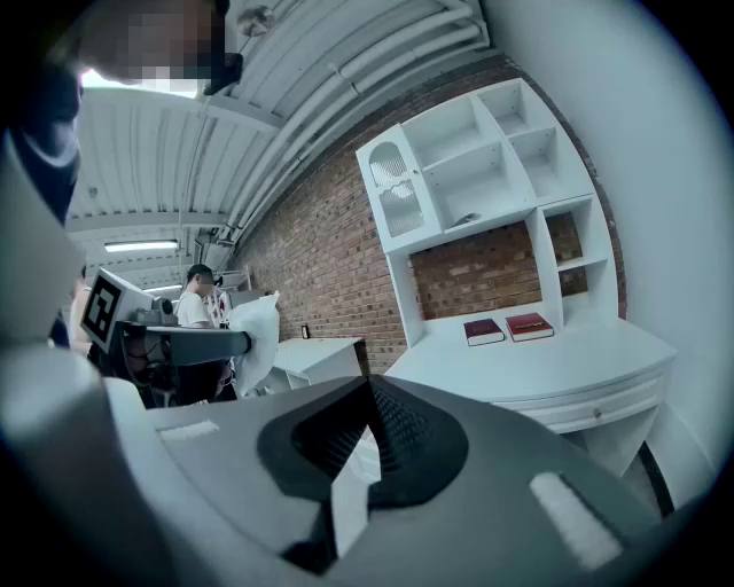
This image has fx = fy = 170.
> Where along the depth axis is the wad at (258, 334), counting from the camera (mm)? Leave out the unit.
171
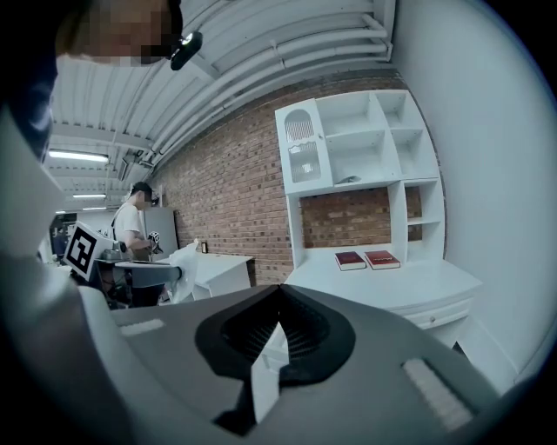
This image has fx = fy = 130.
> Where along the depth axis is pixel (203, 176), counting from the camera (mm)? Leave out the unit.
1610
